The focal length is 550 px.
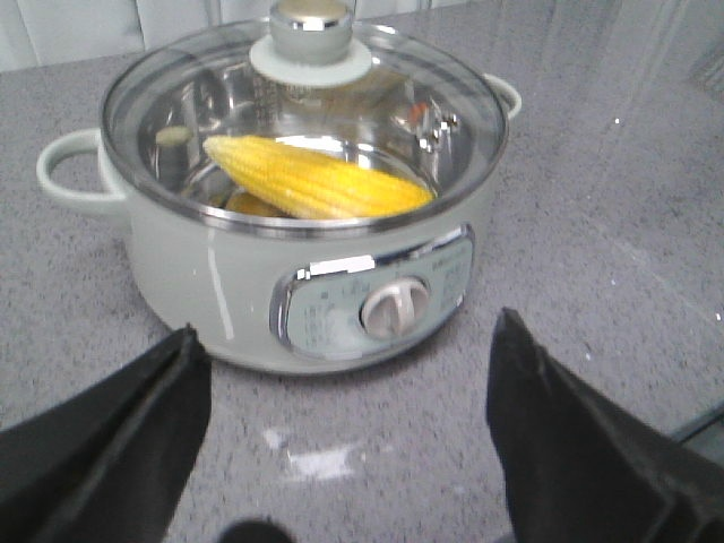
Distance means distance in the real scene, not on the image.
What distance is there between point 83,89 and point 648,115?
614 millimetres

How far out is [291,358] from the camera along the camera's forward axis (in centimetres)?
30.9

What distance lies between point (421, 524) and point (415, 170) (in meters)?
0.234

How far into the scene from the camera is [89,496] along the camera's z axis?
7.1 cm

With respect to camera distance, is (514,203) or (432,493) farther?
(514,203)

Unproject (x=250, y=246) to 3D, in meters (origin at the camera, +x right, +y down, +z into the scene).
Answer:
(-0.052, 0.000, 0.258)

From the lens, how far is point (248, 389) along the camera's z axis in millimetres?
344

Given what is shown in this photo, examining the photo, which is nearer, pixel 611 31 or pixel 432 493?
pixel 432 493

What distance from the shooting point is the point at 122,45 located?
65.1 centimetres

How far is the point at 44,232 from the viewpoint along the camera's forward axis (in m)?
0.432

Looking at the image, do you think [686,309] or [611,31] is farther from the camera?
[611,31]

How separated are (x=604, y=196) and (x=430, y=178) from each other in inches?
8.09

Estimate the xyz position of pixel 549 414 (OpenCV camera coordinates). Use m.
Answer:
(0.031, 0.028, 0.093)

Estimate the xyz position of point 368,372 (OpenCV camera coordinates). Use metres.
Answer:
(0.003, 0.082, 0.358)

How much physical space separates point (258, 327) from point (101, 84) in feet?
1.441

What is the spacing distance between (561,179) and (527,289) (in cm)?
15.6

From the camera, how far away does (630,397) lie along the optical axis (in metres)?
0.357

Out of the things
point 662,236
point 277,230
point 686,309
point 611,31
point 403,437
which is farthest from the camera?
point 611,31

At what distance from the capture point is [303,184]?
1.170 ft

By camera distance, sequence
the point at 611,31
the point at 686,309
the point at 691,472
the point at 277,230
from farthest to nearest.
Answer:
1. the point at 611,31
2. the point at 686,309
3. the point at 277,230
4. the point at 691,472

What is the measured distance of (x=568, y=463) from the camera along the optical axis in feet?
0.284

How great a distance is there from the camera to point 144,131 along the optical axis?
0.327 meters

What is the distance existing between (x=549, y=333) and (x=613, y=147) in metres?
0.273
